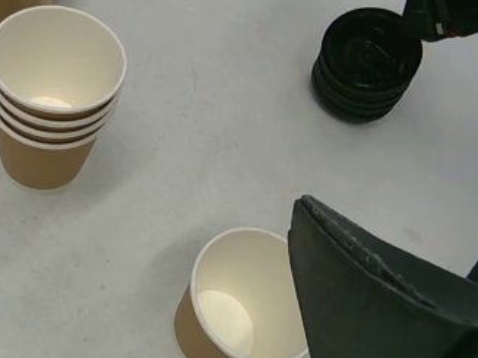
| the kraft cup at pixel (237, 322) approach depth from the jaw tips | 0.09 m |
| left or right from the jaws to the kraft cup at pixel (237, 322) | right |
